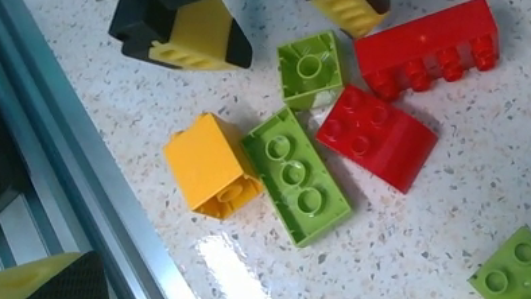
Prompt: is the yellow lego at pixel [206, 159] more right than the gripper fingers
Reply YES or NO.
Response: NO.

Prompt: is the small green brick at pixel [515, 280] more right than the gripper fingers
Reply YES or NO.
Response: YES.

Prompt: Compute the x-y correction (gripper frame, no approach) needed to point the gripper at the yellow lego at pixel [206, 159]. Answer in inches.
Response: 2.2 in to the left, then 2.8 in down.

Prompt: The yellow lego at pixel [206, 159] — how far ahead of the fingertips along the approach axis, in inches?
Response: Around 5.6 in.

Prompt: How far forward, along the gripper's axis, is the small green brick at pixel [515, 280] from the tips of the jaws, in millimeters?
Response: Around 80 mm.

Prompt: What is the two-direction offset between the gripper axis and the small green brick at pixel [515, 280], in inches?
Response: 2.9 in to the right, then 3.4 in down.

